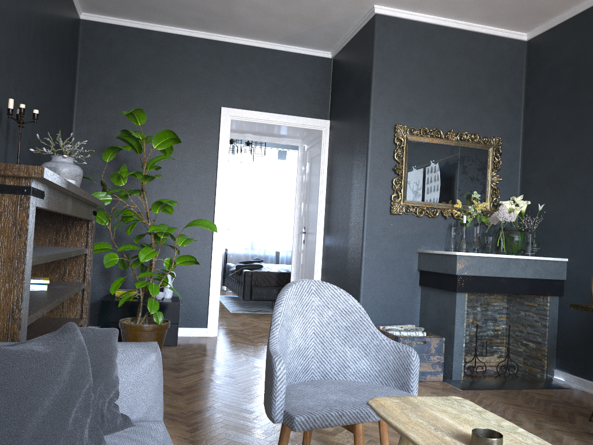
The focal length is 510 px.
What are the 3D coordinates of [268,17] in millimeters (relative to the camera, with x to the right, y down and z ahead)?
(-250, -1938, 4662)

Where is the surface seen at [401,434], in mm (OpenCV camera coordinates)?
(241, 470, 1182)

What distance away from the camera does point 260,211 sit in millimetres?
9805

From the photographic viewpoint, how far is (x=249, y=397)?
3151mm

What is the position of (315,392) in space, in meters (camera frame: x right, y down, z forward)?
(0.07, 0.60, 1.89)

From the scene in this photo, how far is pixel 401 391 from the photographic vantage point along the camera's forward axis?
198 cm

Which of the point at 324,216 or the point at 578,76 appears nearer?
the point at 578,76

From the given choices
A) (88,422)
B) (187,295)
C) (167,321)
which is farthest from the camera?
(187,295)

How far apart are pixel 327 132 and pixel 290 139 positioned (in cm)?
96

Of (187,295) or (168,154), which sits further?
(187,295)

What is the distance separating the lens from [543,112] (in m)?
4.45

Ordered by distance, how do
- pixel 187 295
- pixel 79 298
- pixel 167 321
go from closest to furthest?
1. pixel 79 298
2. pixel 167 321
3. pixel 187 295

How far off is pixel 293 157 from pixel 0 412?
918cm

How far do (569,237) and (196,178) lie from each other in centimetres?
336

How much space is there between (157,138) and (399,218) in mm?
2080

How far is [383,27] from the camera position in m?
4.36

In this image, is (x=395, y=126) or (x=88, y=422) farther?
(x=395, y=126)

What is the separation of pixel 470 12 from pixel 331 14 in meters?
1.18

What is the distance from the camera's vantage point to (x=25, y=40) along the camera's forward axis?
3110 mm

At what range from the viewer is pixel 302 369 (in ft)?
6.82

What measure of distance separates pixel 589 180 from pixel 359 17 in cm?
234

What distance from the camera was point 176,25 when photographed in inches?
195

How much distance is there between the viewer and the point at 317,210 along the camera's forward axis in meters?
5.74
